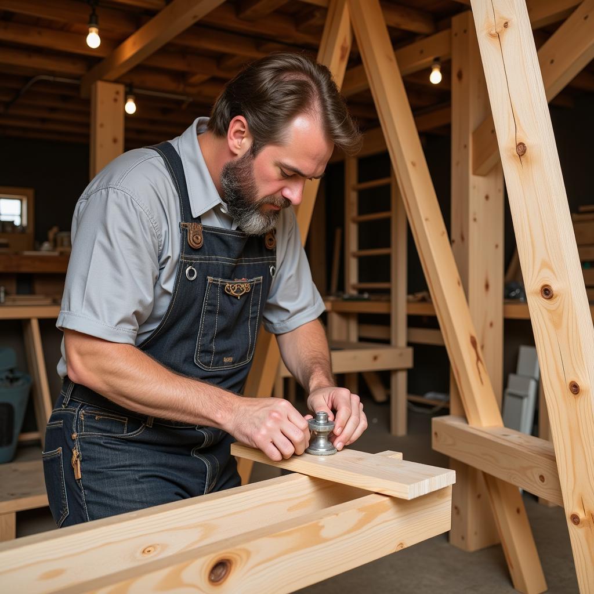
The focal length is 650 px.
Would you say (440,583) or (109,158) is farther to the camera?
(109,158)

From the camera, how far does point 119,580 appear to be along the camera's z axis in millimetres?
852

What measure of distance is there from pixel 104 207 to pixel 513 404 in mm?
3632

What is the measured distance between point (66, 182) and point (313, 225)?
359 cm

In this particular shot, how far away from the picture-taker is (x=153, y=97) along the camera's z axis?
580 centimetres

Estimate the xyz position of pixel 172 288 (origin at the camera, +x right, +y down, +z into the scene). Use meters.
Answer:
(-0.31, -0.02, 1.61)

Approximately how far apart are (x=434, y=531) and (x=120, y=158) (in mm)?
1136

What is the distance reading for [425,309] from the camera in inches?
198

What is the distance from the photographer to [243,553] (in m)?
0.97

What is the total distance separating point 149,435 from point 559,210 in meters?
1.17

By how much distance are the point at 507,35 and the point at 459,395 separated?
174 cm

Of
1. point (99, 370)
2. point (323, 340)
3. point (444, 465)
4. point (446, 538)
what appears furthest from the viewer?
point (444, 465)

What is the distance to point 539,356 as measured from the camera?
1708 millimetres

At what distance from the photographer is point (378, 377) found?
260 inches

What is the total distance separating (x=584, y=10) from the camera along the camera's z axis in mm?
2338

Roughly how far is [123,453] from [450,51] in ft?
9.23

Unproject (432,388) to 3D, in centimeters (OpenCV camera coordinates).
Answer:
(141, 95, 676)

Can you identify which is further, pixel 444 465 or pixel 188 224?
pixel 444 465

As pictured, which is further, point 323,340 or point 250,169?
point 323,340

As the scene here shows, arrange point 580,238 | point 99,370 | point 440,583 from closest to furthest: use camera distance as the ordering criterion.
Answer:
point 99,370
point 440,583
point 580,238

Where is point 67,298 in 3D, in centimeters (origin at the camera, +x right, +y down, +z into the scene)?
(-51, 0, 144)

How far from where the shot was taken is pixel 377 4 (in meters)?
2.76

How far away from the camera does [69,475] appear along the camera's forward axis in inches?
63.7
